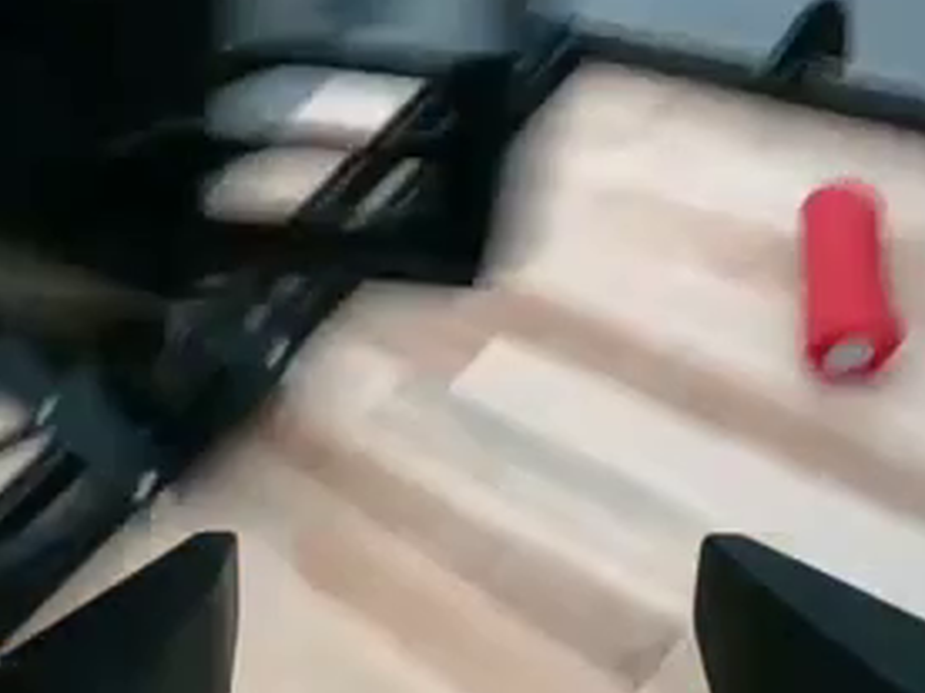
Input: The red roll width? I need it in centimetres.
Output: 3.6 cm
Input: Guess how far the red roll is from the lens. I need it in centimetres.
Output: 50.2 cm
